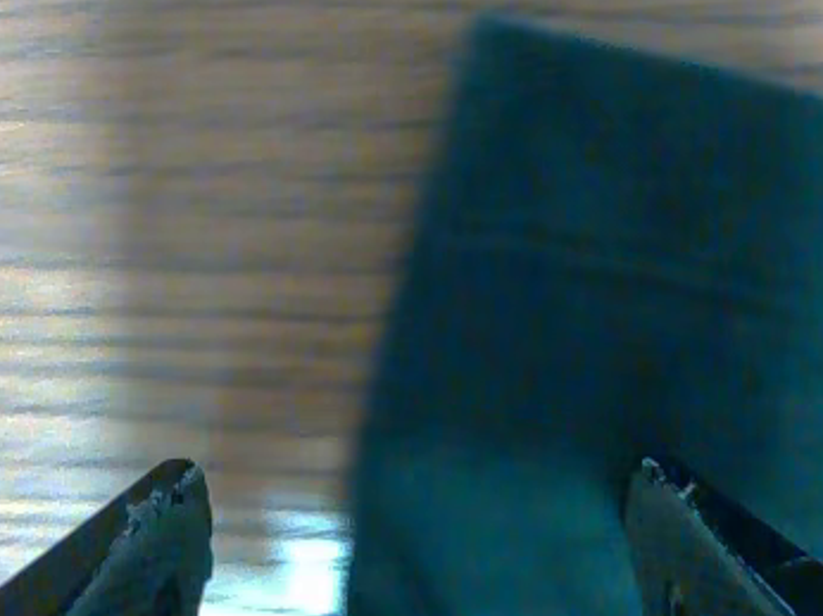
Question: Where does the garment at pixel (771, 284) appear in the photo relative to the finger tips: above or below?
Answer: Above.

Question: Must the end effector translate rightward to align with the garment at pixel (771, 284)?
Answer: Yes.

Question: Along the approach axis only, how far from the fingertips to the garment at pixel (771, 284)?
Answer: Around 0.4 inches.

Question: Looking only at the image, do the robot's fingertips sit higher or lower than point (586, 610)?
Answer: Higher.

